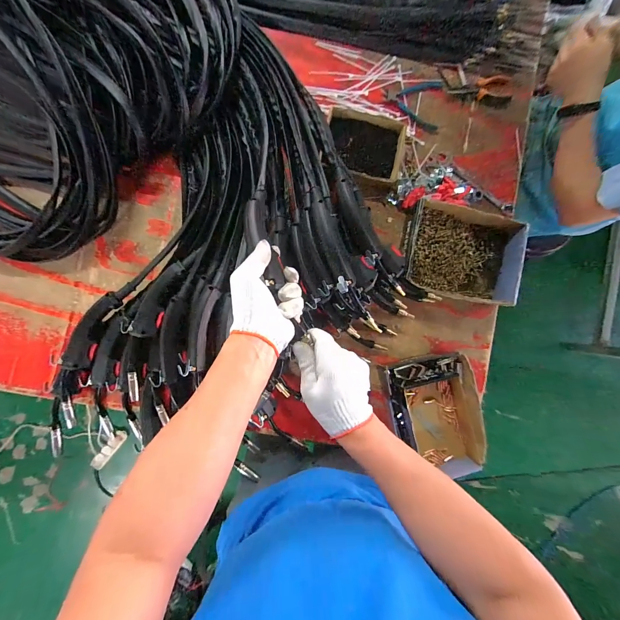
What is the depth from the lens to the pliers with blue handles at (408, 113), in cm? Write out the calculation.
Opposite edges: (388, 97), (437, 132)
Physical size parallel to the image plane ≈ 14.0 cm
Size in the image = sqrt((437 - 388)^2 + (132 - 97)^2) = 60 px
Focal length ≈ 290 px
Depth = focal length * physical size / size in the image = 290 * 14.0 / 60 = 67.7 cm
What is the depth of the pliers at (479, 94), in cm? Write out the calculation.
Opposite edges: (446, 91), (509, 80)
Physical size parallel to the image plane ≈ 15.3 cm
Size in the image = sqrt((509 - 446)^2 + (91 - 80)^2) = 64 px
Depth = focal length * physical size / size in the image = 290 * 15.3 / 64 = 69.3 cm
